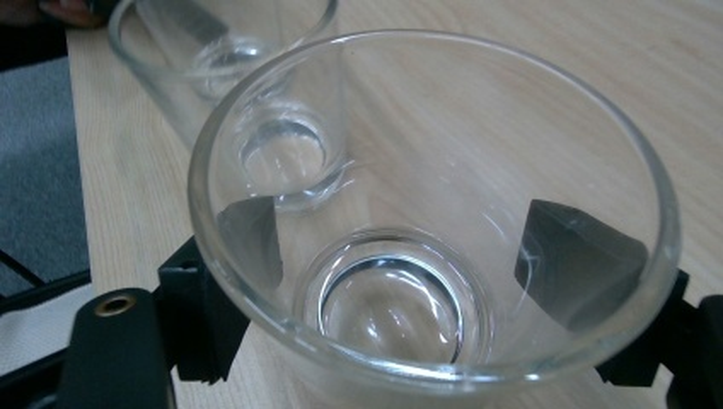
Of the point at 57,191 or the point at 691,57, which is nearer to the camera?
the point at 691,57

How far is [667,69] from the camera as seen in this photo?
21.9 cm

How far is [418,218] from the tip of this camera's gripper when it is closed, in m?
0.033

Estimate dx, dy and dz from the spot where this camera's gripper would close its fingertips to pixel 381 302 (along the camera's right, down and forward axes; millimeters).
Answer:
(-2, 28, 18)

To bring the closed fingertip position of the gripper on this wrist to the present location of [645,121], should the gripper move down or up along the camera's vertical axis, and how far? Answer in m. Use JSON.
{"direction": "up", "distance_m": 0.050}

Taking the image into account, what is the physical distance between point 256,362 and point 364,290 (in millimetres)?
48

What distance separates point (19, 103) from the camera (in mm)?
1188

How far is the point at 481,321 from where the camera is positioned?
0.382ft

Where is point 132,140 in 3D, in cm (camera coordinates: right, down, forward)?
(-12.8, -3.6, 20.6)

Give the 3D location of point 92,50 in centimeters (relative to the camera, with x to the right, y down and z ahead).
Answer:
(-18.8, -10.8, 25.8)

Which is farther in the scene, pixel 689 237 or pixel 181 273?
pixel 689 237

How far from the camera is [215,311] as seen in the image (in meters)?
0.071

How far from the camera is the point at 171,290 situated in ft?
0.222

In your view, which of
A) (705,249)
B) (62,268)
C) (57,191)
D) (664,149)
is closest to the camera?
(705,249)

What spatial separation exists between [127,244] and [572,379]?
188mm

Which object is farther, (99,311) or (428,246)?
(428,246)

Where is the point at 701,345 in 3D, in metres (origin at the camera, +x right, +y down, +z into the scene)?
(0.057, 0.024, 0.062)

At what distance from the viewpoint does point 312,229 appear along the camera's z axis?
0.131 metres

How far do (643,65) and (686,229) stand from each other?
0.116 m

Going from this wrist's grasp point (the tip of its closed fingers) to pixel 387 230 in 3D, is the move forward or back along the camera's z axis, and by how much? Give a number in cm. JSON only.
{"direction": "forward", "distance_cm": 3.2}

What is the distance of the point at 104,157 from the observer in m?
0.200

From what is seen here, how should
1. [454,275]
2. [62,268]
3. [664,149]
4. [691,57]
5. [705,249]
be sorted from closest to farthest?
1. [454,275]
2. [705,249]
3. [664,149]
4. [691,57]
5. [62,268]

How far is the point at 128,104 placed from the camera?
22.3 centimetres

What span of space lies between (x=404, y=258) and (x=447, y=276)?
0.056ft

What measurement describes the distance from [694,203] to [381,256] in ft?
0.482

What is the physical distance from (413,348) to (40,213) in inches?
46.04

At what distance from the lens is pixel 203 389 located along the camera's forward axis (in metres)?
0.132
